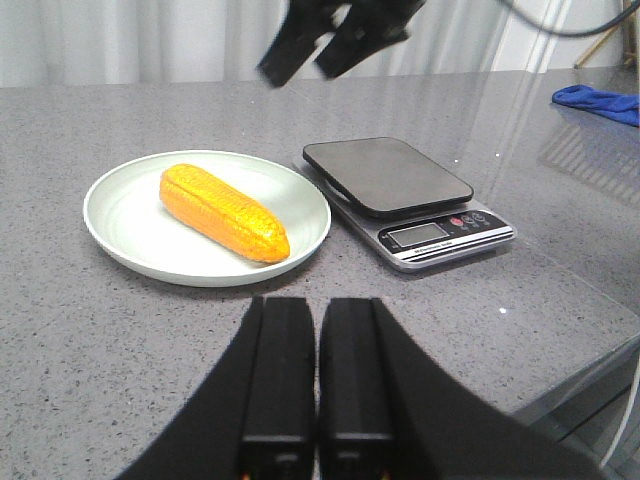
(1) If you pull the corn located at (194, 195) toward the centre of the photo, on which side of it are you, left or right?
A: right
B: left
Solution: A: right
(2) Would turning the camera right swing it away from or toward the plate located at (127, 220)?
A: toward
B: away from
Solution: B: away from
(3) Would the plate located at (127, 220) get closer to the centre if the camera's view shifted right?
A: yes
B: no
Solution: B: no
